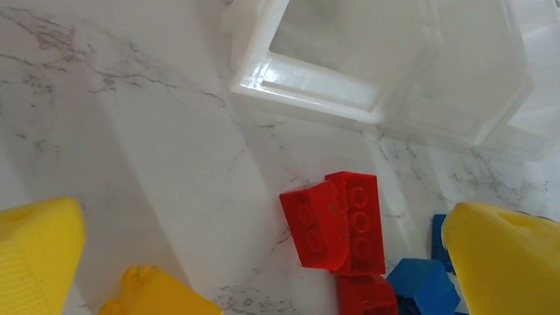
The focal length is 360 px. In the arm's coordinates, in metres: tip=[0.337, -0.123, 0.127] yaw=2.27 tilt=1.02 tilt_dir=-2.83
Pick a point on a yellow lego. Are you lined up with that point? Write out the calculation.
Yellow lego: at (154, 301)
Going straight down, the gripper lands at: (146, 233)
Error right in the image: about 0.000 m
Error up in the image: about -0.028 m
Image right, in the arm's axes = (cos(yaw), sin(yaw)) = (cos(2.27), sin(2.27)) = (-0.644, 0.765)
Image up, in the arm's axes = (-sin(yaw), cos(yaw)) = (-0.765, -0.644)
Move = error right * image right + error up * image up = 0.000 * (-0.644, 0.765) + (-0.028) * (-0.765, -0.644) = (0.021, 0.018) m
Target = tip + move = (0.337, -0.123) + (0.021, 0.018) = (0.358, -0.105) m
Distance to move = sqrt(0.021^2 + 0.018^2) = 0.028 m
Lined up (within 0.02 m)? 0.028 >= 0.02, so no
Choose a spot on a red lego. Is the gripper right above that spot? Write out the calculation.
Red lego: at (367, 297)
Going straight down, the gripper lands at: (146, 233)
Error right in the image: about 0.132 m
Error up in the image: about -0.033 m
Image right, in the arm's axes = (cos(yaw), sin(yaw)) = (cos(2.27), sin(2.27)) = (-0.644, 0.765)
Image up, in the arm's axes = (-sin(yaw), cos(yaw)) = (-0.765, -0.644)
Move = error right * image right + error up * image up = 0.132 * (-0.644, 0.765) + (-0.033) * (-0.765, -0.644) = (-0.060, 0.122) m
Target = tip + move = (0.337, -0.123) + (-0.060, 0.122) = (0.277, -0.001) m
Distance to move = sqrt((-0.060)^2 + 0.122^2) = 0.136 m
Lined up (within 0.02 m)? 0.136 >= 0.02, so no
